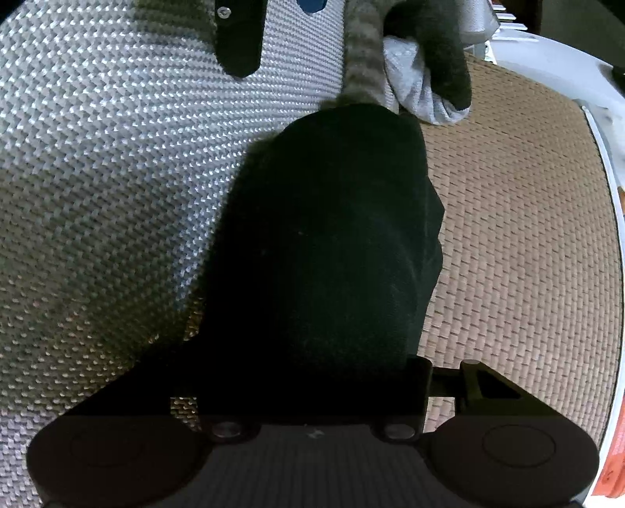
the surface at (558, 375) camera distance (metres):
0.269
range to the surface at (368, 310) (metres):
0.080
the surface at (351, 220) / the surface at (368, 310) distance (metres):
0.027
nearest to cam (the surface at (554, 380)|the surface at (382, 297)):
surface at (382, 297)
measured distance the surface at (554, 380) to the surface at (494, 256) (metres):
0.191
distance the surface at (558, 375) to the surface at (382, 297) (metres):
0.375
